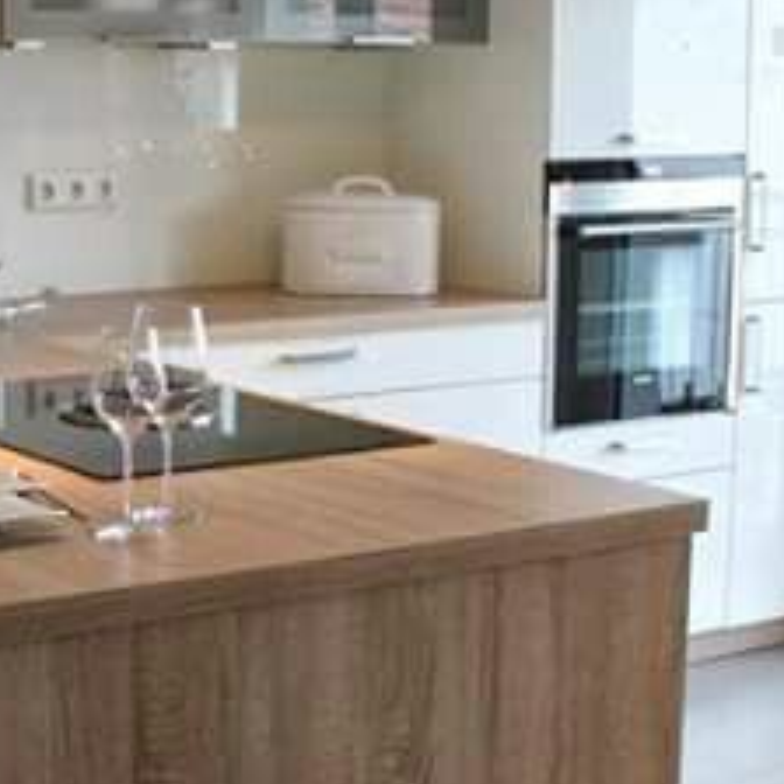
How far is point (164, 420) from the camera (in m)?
2.637
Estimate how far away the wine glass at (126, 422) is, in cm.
257.0
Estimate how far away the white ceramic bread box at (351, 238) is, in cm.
489.8
